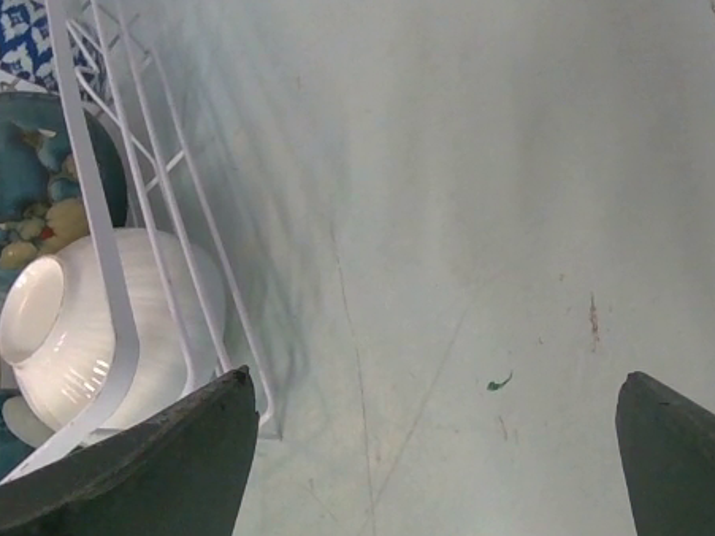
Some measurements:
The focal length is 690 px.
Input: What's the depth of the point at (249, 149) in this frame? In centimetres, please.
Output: Approximately 43.7 cm.
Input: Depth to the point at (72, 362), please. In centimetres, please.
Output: Approximately 32.1 cm.
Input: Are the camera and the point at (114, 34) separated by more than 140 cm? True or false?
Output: False.
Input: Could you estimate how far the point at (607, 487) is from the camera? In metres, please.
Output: Approximately 0.234 m.
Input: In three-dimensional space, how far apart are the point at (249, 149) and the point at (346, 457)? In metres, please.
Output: Approximately 0.212 m.
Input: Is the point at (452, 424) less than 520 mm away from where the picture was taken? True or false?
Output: True.
